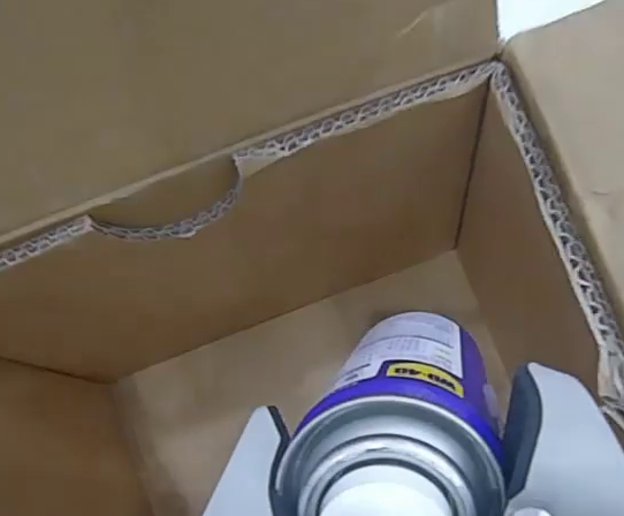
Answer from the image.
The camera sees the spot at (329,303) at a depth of 34 cm.
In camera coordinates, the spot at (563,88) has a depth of 18 cm.
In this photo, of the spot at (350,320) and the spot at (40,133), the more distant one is the spot at (350,320).
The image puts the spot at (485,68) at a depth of 20 cm.
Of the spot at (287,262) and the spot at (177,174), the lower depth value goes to the spot at (177,174).
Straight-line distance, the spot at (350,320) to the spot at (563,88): 19 cm.
